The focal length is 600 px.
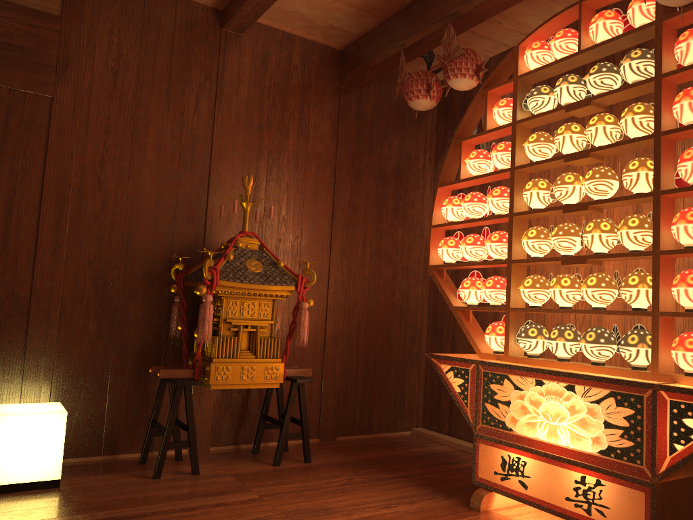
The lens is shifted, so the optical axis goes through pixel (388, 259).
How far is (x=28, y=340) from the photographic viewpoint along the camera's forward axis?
2.87 m

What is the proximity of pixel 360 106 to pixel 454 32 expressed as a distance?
1.30m

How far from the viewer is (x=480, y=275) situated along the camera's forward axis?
123 inches

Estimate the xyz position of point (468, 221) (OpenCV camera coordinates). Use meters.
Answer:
(0.41, -0.19, 3.04)

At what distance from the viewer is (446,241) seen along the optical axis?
3172 millimetres

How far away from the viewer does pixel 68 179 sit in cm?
300

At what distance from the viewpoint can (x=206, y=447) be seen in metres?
3.32

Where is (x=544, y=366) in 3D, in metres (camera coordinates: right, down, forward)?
(0.66, 0.45, 2.55)

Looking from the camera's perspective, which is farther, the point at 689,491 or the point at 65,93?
the point at 65,93

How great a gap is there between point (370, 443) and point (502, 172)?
1895 millimetres

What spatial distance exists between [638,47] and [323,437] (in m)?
2.84

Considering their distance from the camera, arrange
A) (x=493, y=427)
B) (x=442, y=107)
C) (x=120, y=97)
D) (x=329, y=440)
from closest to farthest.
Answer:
1. (x=493, y=427)
2. (x=120, y=97)
3. (x=329, y=440)
4. (x=442, y=107)

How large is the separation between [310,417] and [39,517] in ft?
5.61

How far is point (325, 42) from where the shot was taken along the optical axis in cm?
387

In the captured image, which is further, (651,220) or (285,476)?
(285,476)

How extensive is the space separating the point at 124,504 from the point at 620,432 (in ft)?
6.28

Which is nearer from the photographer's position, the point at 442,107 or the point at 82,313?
the point at 82,313

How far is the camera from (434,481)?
9.64 ft

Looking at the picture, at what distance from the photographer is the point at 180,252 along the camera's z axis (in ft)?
10.8

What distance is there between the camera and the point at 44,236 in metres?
2.92

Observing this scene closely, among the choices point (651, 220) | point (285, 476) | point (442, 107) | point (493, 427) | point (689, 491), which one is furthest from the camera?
point (442, 107)

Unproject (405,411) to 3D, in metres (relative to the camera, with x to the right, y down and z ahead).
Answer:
(0.12, 1.04, 4.10)

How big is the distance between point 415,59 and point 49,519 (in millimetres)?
3296
